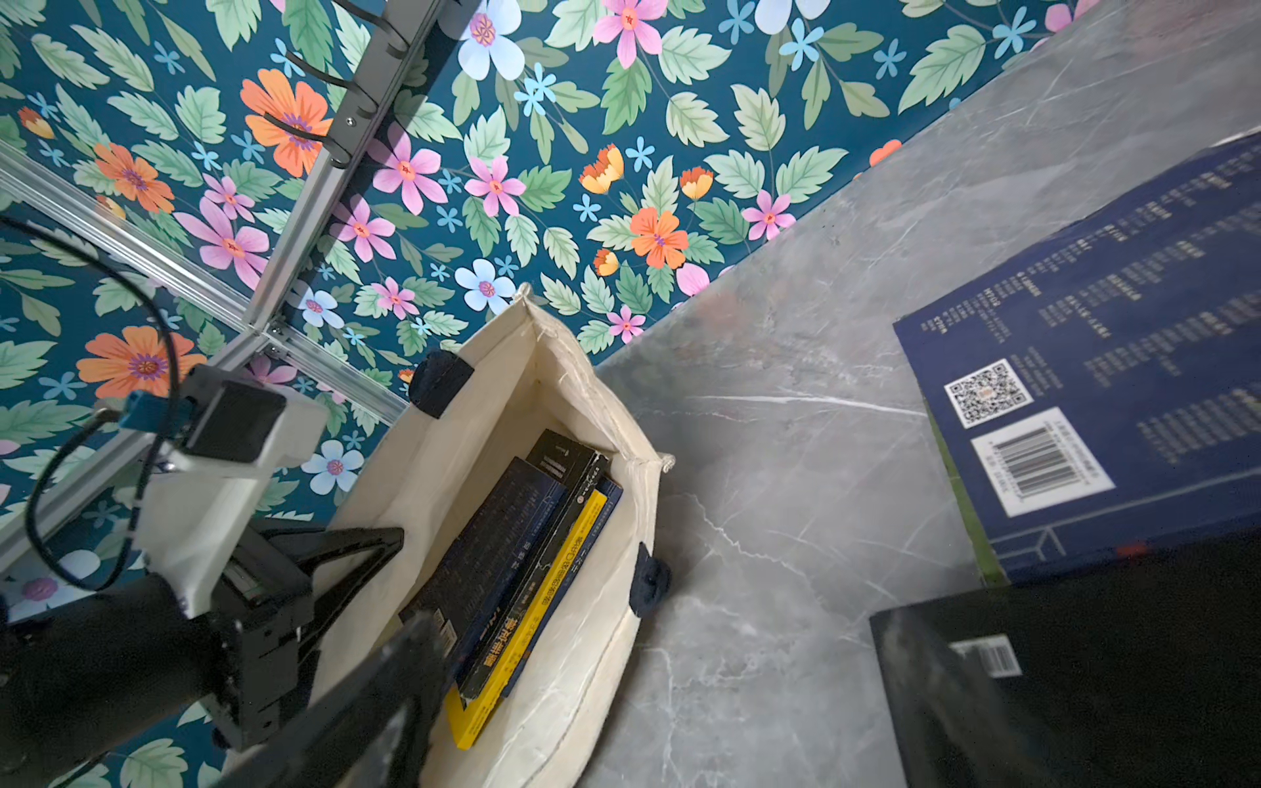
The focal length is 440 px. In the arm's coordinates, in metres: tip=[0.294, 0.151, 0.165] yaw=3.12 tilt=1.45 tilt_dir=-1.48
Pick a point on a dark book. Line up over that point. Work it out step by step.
Dark book: pixel (562, 458)
Where the gripper would land: below the image
Offset right in the image ~ -0.194 m
Offset up in the image ~ 0.248 m
Image right, in the arm's axes = (cos(yaw), sin(yaw)) = (cos(3.12), sin(3.12)) = (-1.000, 0.022)
Image up, in the arm's axes = (-sin(yaw), cos(yaw)) = (-0.022, -1.000)
Move = offset right * image right + offset up * image up = -0.194 * (-1.000, 0.022) + 0.248 * (-0.022, -1.000) = (0.189, -0.252) m
Goal = tip + move = (0.294, 0.151) + (0.189, -0.252) = (0.483, -0.101) m
Length of the move = sqrt(0.189**2 + (-0.252)**2) = 0.315 m
Lined up already (within 0.02 m)? 0.315 >= 0.02, so no
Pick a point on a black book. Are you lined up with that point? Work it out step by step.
Black book: pixel (483, 562)
Where the gripper would land: below the image
Offset right in the image ~ -0.282 m
Offset up in the image ~ 0.183 m
Image right, in the arm's axes = (cos(yaw), sin(yaw)) = (cos(3.12), sin(3.12)) = (-1.000, 0.022)
Image up, in the arm's axes = (-sin(yaw), cos(yaw)) = (-0.022, -1.000)
Move = offset right * image right + offset up * image up = -0.282 * (-1.000, 0.022) + 0.183 * (-0.022, -1.000) = (0.278, -0.189) m
Goal = tip + move = (0.294, 0.151) + (0.278, -0.189) = (0.572, -0.038) m
Length of the move = sqrt(0.278**2 + (-0.189)**2) = 0.336 m
Lined up (within 0.02 m)? 0.336 >= 0.02, so no
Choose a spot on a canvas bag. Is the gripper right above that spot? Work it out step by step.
Canvas bag: pixel (435, 466)
Where the gripper would land: below the image
Offset right in the image ~ -0.194 m
Offset up in the image ~ 0.167 m
Image right, in the arm's axes = (cos(yaw), sin(yaw)) = (cos(3.12), sin(3.12)) = (-1.000, 0.022)
Image up, in the arm's axes = (-sin(yaw), cos(yaw)) = (-0.022, -1.000)
Move = offset right * image right + offset up * image up = -0.194 * (-1.000, 0.022) + 0.167 * (-0.022, -1.000) = (0.190, -0.171) m
Goal = tip + move = (0.294, 0.151) + (0.190, -0.171) = (0.484, -0.020) m
Length of the move = sqrt(0.190**2 + (-0.171)**2) = 0.256 m
Lined up (within 0.02 m)? 0.256 >= 0.02, so no
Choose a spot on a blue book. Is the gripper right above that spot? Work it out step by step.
Blue book: pixel (1087, 359)
Where the gripper would land: below the image
Offset right in the image ~ 0.123 m
Offset up in the image ~ 0.094 m
Image right, in the arm's axes = (cos(yaw), sin(yaw)) = (cos(3.12), sin(3.12)) = (-1.000, 0.022)
Image up, in the arm's axes = (-sin(yaw), cos(yaw)) = (-0.022, -1.000)
Move = offset right * image right + offset up * image up = 0.123 * (-1.000, 0.022) + 0.094 * (-0.022, -1.000) = (-0.125, -0.091) m
Goal = tip + move = (0.294, 0.151) + (-0.125, -0.091) = (0.169, 0.060) m
Length of the move = sqrt((-0.125)**2 + (-0.091)**2) = 0.155 m
Lined up (within 0.02 m)? 0.155 >= 0.02, so no
